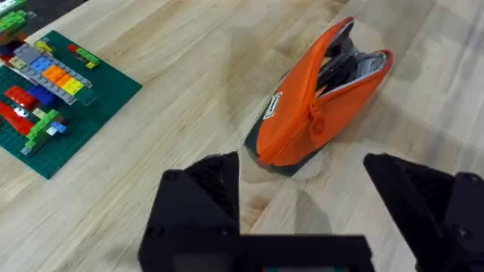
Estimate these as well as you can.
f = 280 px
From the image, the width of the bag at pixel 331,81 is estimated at 10 cm.
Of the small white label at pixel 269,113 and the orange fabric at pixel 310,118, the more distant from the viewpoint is the small white label.
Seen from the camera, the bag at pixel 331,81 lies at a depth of 38 cm.
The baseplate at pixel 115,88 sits 37 cm from the camera.
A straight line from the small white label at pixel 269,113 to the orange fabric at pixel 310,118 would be 6 cm long.
